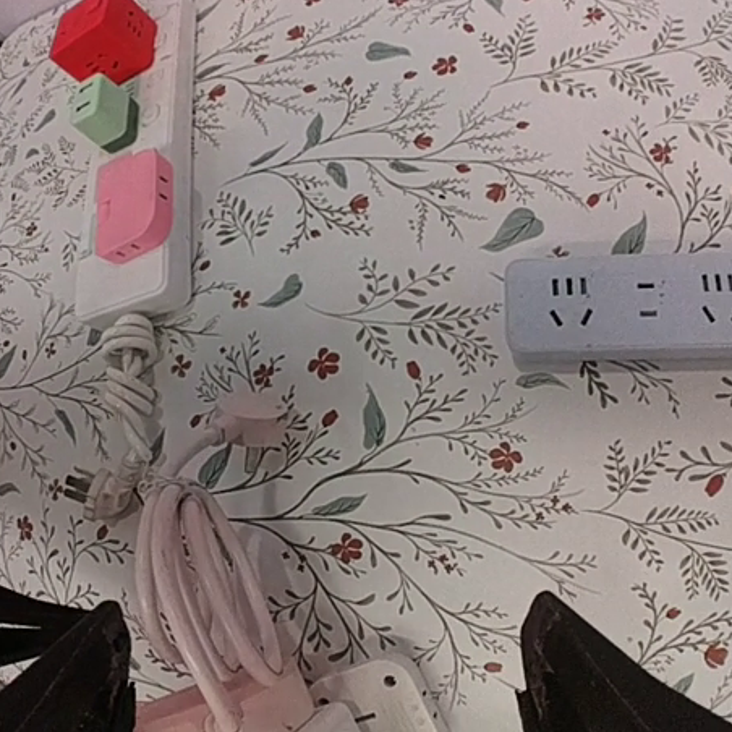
> Cropping slivers off the image's lower edge, which object is lost sooner, the pink adapter located at 133,183 or the red cube located at 106,34?
the pink adapter
> Suppose the power strip located at 151,284 gets nudged to the left in the picture; would it end up more centred?
no
> To set a cup down as far from the pink adapter located at 133,183 as possible, which side of the image should it go on, left or right?
right
> From the camera's perspective, should a hand pushing the power strip located at 151,284 sideways toward the gripper start on its left or right side?
left
